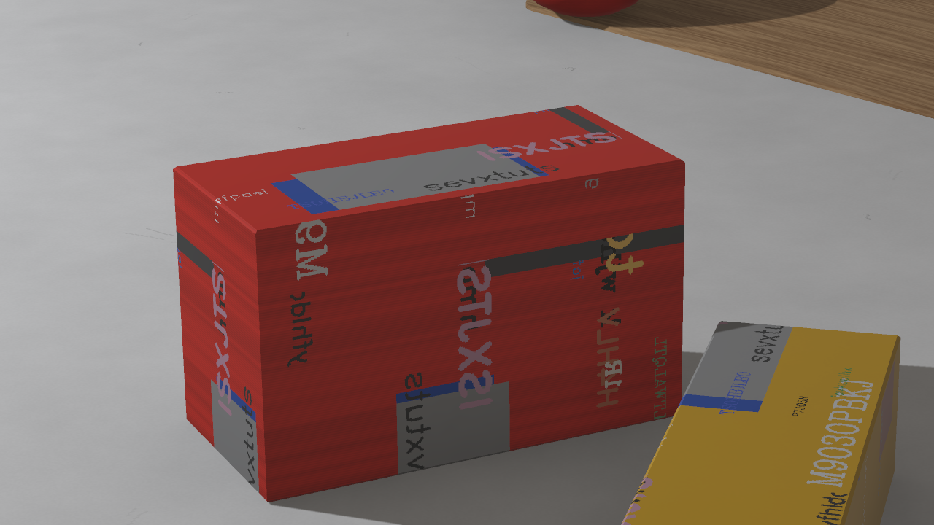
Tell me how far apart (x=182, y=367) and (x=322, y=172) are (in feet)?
0.326

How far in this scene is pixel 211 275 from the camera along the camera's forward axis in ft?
2.234

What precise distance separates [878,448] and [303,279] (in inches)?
5.85

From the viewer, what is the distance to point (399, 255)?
0.665 metres

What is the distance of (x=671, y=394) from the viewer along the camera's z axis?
716 mm

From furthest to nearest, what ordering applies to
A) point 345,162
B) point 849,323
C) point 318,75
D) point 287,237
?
1. point 318,75
2. point 849,323
3. point 345,162
4. point 287,237

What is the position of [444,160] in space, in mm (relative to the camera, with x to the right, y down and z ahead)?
(-6, -27, 697)

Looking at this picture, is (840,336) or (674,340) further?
(674,340)

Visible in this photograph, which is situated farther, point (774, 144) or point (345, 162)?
point (774, 144)

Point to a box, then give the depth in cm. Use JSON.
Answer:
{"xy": [429, 296], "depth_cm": 67.2}

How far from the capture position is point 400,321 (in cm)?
67.1

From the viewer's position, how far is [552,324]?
0.692 metres

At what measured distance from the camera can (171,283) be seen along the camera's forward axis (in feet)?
2.707

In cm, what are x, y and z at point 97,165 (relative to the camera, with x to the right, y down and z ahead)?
(-13.4, -3.5, 94.2)

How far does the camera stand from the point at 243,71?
41.65 inches

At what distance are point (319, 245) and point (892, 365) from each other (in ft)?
0.481

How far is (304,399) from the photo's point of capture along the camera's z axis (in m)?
0.665

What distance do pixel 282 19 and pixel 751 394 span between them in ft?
1.778
